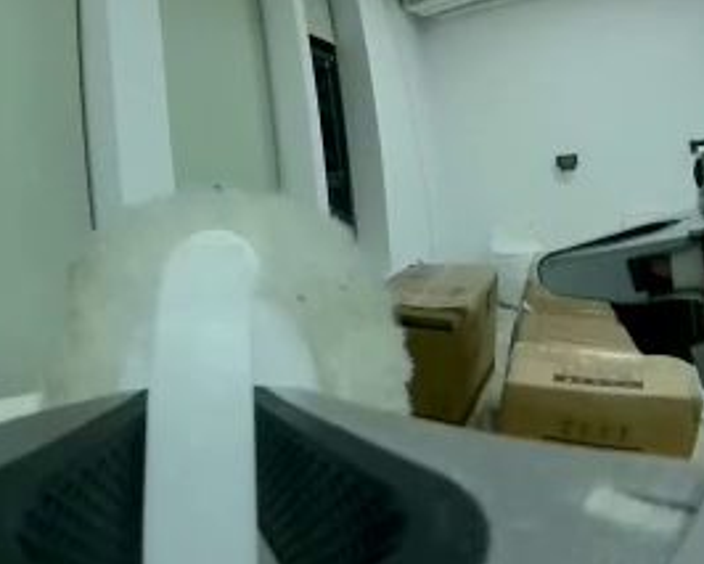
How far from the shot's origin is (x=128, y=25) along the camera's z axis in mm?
877

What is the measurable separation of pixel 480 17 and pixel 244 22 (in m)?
2.49

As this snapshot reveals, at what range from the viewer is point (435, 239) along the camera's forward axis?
334.0 cm

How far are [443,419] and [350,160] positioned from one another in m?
1.58

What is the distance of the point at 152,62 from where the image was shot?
38.34 inches

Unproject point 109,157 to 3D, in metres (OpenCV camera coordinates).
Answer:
(-0.658, -0.335, 0.924)

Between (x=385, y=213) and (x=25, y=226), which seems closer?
(x=25, y=226)

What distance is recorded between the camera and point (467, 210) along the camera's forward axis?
357.8 centimetres

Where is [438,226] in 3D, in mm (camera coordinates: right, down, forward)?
(706, -435, 3402)

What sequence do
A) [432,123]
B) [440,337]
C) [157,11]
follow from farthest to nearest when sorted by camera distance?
[432,123], [440,337], [157,11]

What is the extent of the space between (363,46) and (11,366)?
2472 millimetres

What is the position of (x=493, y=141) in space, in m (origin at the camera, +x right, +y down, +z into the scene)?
(1.233, -1.109, 3.361)

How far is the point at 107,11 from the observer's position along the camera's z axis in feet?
2.65

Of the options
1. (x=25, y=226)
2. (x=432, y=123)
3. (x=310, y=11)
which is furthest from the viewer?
(x=432, y=123)

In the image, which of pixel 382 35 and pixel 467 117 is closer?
pixel 382 35

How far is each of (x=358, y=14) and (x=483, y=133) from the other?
1.59 metres

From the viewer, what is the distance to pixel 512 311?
10.272 feet

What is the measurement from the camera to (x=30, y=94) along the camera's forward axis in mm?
750

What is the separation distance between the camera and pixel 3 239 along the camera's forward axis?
29.65 inches

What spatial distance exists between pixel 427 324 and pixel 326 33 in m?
1.83

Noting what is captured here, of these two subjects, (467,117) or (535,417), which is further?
(467,117)

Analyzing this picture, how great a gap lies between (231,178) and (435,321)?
0.96 meters

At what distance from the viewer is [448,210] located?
3630mm
